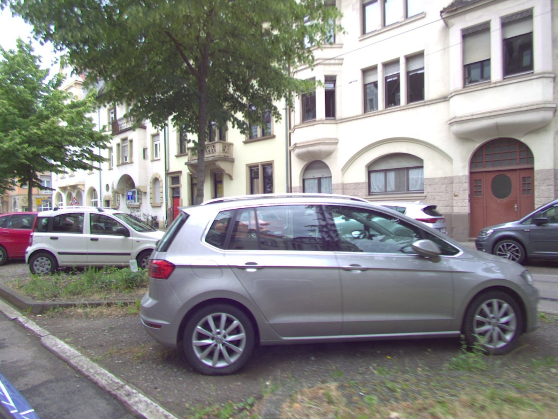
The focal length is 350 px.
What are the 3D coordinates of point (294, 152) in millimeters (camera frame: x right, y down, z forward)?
(785, -2902, 18105)

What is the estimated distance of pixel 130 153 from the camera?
2923 centimetres

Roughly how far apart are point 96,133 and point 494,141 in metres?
14.8

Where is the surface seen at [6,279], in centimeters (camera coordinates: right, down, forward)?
(-615, 153, 778)

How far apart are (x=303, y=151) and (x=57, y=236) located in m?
11.9

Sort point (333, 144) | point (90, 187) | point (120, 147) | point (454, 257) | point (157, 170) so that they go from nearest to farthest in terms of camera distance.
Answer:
point (454, 257) < point (333, 144) < point (157, 170) < point (120, 147) < point (90, 187)

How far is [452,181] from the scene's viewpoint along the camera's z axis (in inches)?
531

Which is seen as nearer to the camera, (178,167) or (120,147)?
(178,167)

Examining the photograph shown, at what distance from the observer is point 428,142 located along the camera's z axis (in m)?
13.9

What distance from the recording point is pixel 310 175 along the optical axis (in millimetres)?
18025

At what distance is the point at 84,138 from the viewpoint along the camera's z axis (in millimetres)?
13079

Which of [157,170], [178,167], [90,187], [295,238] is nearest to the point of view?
[295,238]

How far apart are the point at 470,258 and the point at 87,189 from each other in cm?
4022

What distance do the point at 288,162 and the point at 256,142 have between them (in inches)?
108

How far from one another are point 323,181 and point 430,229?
14.3m

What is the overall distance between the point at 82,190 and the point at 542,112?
39.4 meters

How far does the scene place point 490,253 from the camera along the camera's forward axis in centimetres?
348

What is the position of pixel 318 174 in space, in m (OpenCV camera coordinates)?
(2.02, -1.72, 17.68)

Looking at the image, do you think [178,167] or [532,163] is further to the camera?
[178,167]

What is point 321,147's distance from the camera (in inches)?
652

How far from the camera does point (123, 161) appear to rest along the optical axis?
3020 cm

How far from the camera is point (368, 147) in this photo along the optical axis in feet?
51.3

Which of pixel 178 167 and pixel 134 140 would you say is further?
pixel 134 140
